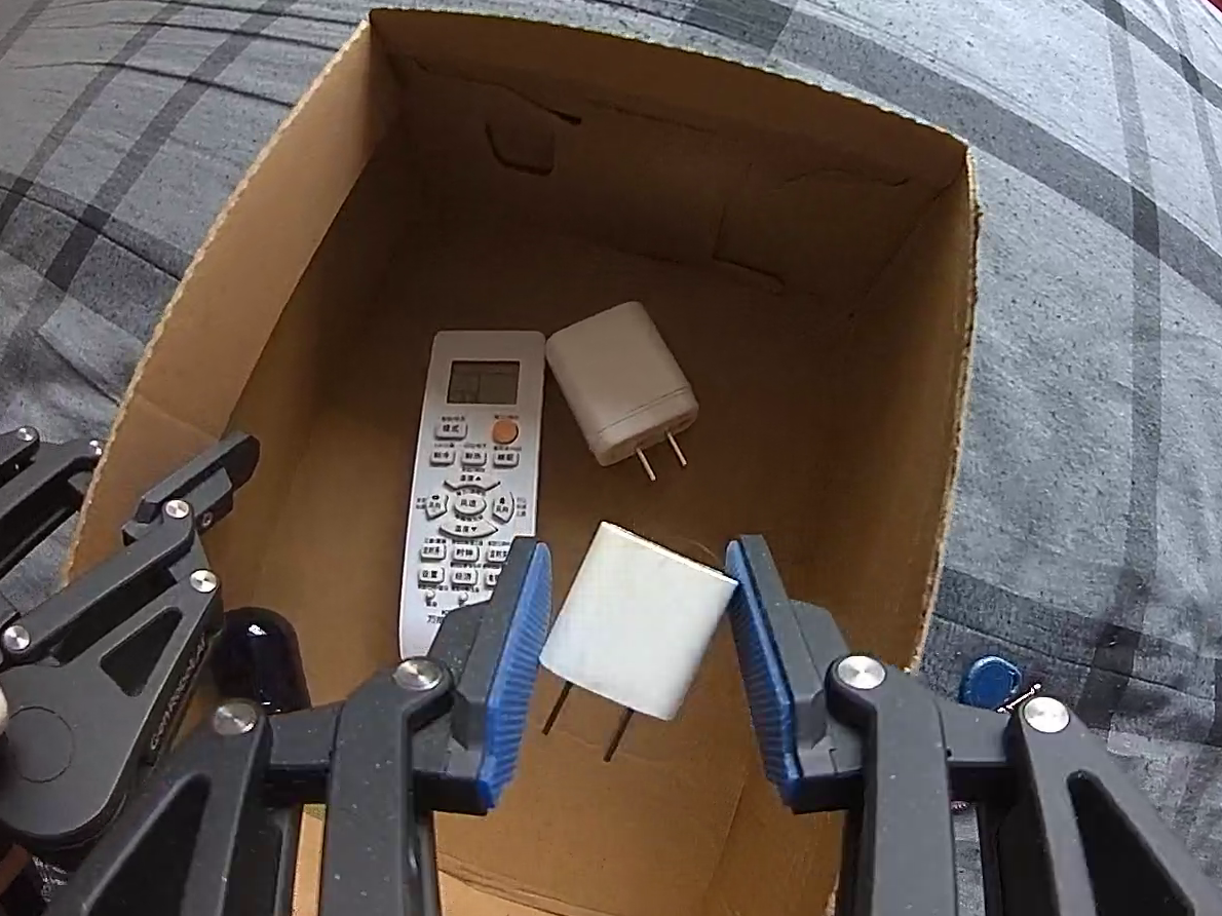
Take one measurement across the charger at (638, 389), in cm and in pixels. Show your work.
True size ≈ 4.2 cm
Edges: (577, 420), (680, 369)
Size in the image = √((680 - 577)² + (420 - 369)²) = 115 px
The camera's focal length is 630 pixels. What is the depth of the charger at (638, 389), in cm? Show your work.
Depth = focal length × true size / size in the image = 630 × 4.2 / 115 = 23.0 cm
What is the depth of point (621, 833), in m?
0.20
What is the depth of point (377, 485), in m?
0.24
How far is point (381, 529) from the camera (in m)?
0.23
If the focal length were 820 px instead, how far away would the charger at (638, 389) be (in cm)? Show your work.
Depth = focal length × true size / size in the image = 820 × 4.2 / 115 = 29.9 cm
